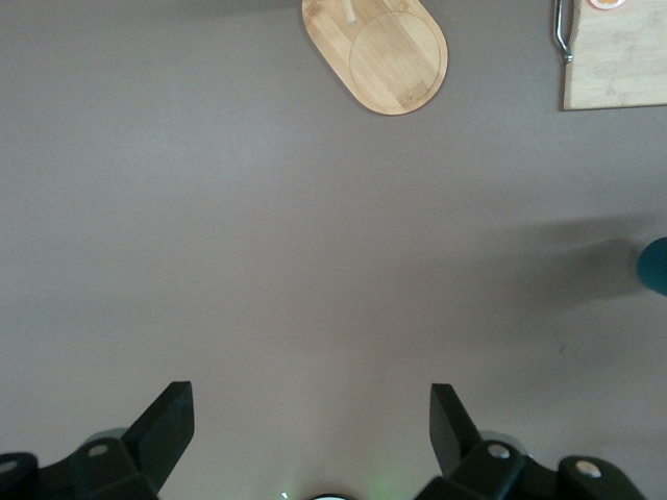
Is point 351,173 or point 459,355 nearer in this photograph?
point 351,173

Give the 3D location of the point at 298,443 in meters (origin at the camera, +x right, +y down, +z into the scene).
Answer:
(-0.065, 0.319, 0.679)

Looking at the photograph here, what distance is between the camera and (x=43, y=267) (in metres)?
0.628

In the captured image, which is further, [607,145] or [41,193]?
[41,193]

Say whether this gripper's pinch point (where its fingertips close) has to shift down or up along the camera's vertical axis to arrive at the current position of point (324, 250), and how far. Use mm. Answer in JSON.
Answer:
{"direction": "up", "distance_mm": 68}

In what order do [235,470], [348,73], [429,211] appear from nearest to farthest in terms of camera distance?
[348,73]
[429,211]
[235,470]

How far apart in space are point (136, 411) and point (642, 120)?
0.890 meters

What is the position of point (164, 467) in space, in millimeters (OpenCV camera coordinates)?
(-54, 67, 125)

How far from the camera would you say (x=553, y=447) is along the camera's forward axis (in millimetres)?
659

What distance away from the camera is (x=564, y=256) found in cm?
58.9

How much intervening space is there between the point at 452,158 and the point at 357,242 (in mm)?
179

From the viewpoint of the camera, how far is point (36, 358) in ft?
2.180

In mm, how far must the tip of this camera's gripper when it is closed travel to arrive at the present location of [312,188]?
449

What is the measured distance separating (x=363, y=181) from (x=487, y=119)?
190mm

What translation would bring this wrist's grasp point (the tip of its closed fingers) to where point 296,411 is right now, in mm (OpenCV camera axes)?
(-56, 198, 501)

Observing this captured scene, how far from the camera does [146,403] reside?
0.675 metres

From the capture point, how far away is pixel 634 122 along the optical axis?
0.545 metres

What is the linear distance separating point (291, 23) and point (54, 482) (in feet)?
1.869

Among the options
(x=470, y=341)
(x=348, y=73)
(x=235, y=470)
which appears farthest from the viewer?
(x=235, y=470)

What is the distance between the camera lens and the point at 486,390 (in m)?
0.641

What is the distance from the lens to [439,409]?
0.138 m

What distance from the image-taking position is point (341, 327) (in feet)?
2.064

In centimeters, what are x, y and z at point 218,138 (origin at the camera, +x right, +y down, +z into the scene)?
(-16.9, -16.6, 57.4)

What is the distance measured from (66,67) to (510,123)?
623mm

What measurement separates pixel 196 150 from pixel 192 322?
0.265 metres

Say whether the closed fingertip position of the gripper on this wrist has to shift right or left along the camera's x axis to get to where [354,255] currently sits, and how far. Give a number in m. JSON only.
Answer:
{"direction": "right", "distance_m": 0.037}

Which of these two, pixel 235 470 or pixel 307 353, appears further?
pixel 235 470
